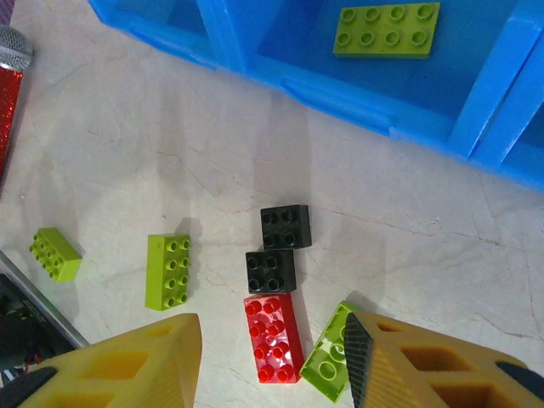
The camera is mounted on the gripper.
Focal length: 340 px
Does the red rectangular plastic brick at <276, 346> sit sideways between the green brick at <393, 30> and the image's left edge? Return JSON.
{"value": "yes"}
Which direction, left or right, would you tug the green brick at <393, 30> to get it nearer the middle of the image? Return JSON.
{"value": "left"}
